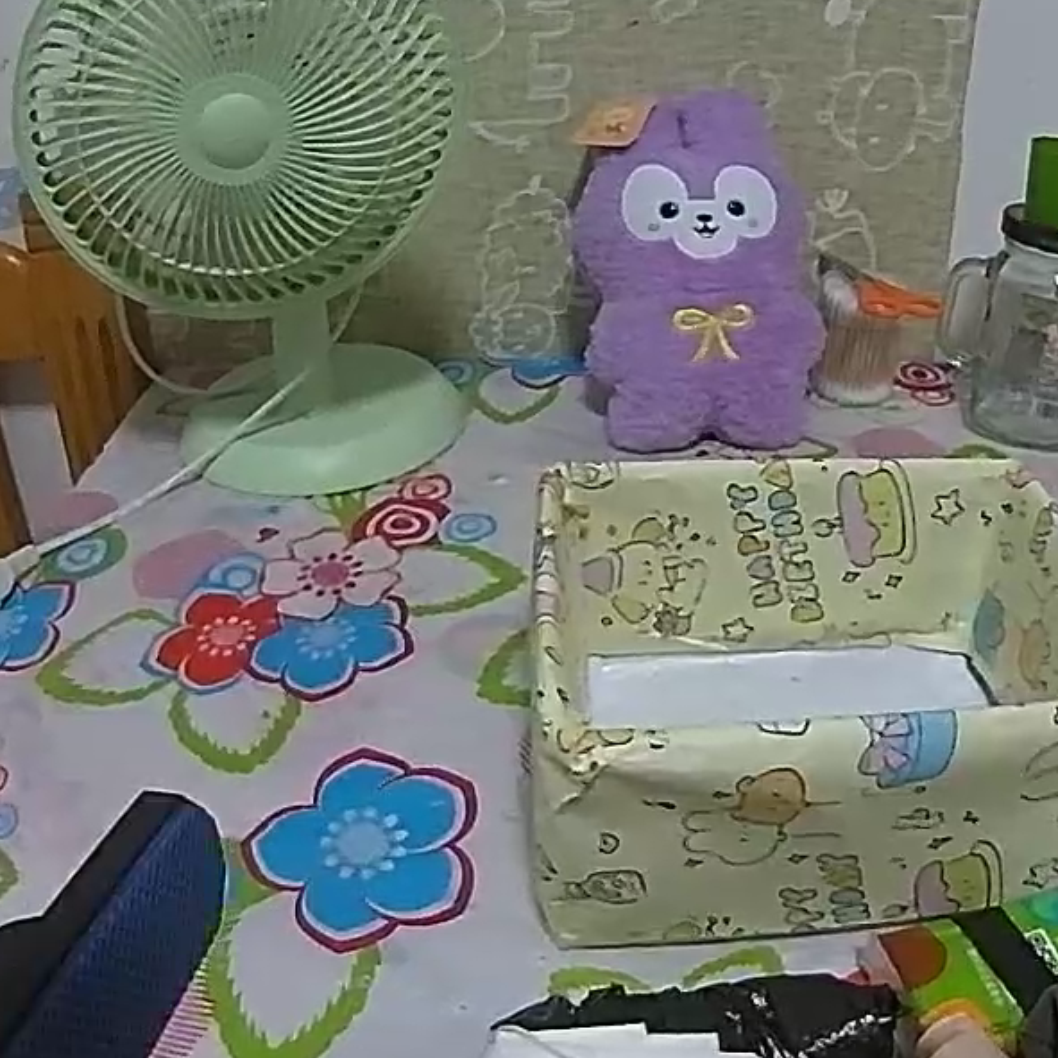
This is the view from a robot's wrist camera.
Would the yellow cartoon-print box near (836, 822) mostly fit inside a crop of the image's right half?
=> Yes.
If the camera panned left, would the yellow cartoon-print box near (836, 822)'s distance from the centre of the view grow?
=> Yes.
